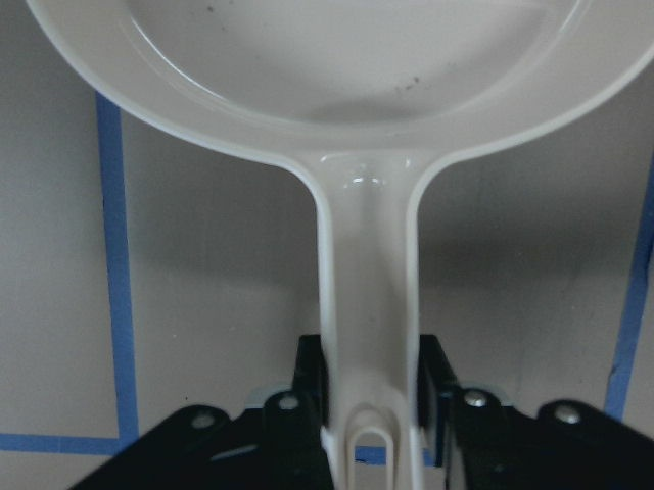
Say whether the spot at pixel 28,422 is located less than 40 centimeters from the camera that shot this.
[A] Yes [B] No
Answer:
A
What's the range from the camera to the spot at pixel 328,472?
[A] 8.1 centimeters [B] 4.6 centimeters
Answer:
A
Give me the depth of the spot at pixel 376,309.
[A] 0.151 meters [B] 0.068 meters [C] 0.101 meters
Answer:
A
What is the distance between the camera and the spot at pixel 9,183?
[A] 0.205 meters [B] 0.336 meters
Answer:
A
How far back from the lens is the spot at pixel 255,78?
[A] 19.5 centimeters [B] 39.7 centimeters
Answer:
A
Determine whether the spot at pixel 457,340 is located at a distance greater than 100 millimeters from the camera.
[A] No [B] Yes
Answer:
B
